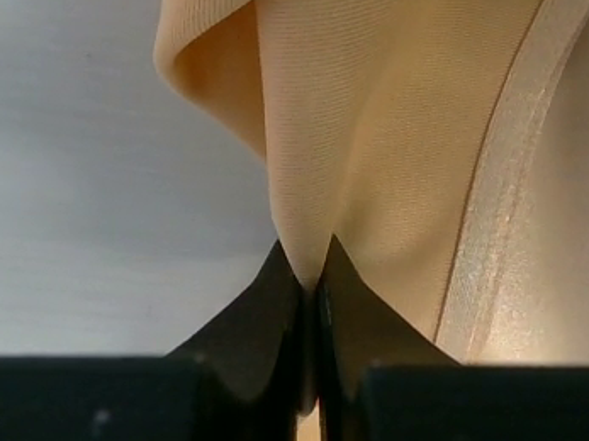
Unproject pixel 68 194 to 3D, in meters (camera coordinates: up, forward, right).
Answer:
(0.006, 0.141, -0.047)

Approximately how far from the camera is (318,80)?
0.403 feet

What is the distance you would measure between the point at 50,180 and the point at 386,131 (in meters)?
0.070

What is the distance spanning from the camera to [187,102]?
0.133 meters

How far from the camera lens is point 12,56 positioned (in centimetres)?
12.5

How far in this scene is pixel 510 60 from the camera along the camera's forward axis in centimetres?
13.2

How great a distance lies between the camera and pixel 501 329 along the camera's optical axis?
164 millimetres

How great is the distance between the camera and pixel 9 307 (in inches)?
6.10

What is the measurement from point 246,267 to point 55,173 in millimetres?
46

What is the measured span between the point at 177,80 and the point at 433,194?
59 millimetres

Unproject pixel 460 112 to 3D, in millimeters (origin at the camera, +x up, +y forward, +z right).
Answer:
(22, 136, 35)

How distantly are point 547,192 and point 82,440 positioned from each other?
133mm

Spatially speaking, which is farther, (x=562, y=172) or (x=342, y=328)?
(x=562, y=172)

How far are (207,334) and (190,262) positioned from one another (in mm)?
62

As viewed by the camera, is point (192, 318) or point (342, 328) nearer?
point (342, 328)

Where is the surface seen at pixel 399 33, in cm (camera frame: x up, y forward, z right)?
(3.6, 12.6, 2.0)

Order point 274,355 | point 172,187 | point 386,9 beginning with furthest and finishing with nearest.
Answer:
point 172,187, point 386,9, point 274,355

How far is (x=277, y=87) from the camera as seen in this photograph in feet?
0.400

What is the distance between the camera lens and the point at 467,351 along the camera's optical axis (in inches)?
6.51

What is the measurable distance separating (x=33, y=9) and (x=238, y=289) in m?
0.075

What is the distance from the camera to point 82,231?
0.146 meters

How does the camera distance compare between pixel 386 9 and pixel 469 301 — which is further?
pixel 469 301

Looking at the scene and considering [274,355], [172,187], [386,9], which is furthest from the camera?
[172,187]
